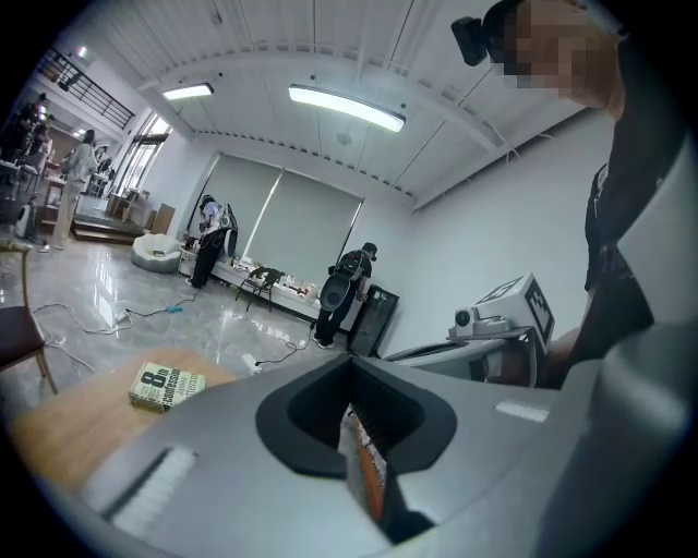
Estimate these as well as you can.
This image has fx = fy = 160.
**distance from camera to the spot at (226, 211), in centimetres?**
204.3 cm.

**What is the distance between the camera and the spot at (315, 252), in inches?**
118.4 in.

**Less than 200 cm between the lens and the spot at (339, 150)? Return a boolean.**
False

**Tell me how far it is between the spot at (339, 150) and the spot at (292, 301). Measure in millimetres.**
2769 mm.

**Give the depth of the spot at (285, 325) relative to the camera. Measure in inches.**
93.0 in.

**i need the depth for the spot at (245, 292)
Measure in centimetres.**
277.2 cm.

